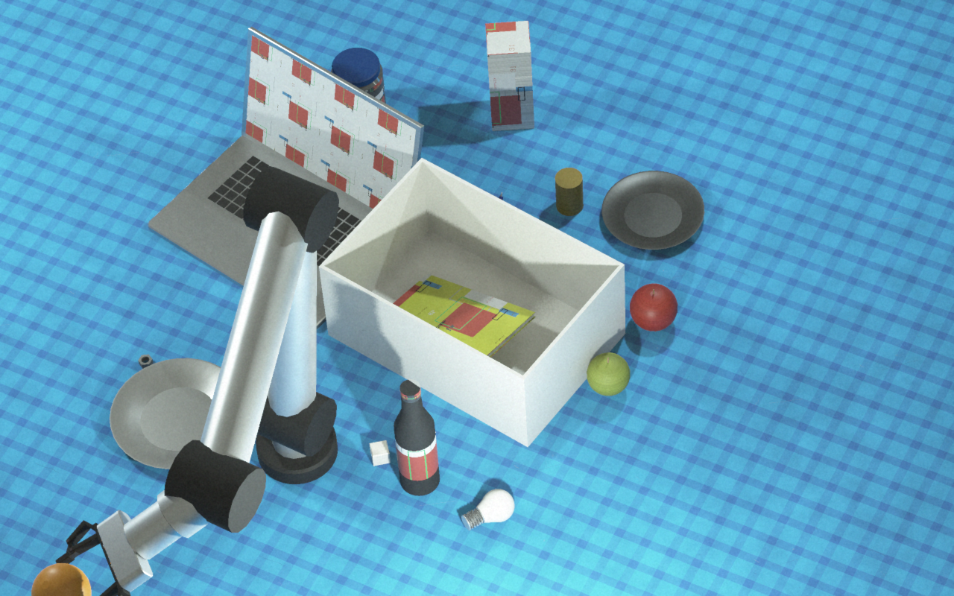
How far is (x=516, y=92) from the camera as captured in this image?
4.99 m

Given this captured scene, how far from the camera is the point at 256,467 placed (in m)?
4.08

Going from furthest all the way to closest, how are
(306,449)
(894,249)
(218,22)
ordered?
(218,22)
(894,249)
(306,449)

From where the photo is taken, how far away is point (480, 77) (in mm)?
5136

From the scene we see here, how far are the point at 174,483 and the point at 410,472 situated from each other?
1.947 feet

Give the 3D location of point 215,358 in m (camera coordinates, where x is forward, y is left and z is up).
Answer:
(4.800, 0.405, -0.094)

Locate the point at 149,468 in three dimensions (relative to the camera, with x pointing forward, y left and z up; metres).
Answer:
(4.676, 0.493, -0.258)

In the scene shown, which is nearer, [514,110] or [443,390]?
[443,390]

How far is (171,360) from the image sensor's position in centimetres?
477.7

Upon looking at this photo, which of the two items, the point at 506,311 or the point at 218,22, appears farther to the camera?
the point at 218,22

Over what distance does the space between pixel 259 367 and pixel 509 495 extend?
0.57 metres

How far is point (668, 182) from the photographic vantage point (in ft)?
16.27

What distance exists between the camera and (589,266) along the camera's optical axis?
15.463 ft

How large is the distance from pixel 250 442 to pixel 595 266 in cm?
79.7

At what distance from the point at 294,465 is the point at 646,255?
26.68 inches

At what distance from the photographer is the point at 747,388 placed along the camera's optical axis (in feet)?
15.48

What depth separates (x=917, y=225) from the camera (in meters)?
4.90
